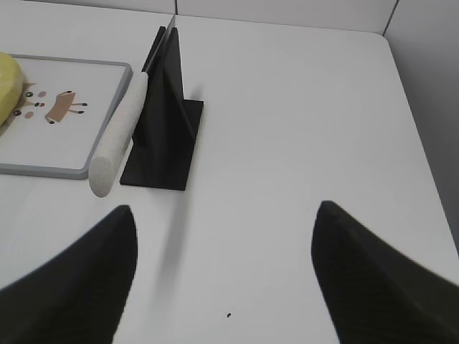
The separation between the fingertips and the board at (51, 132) measures 0.420 metres.
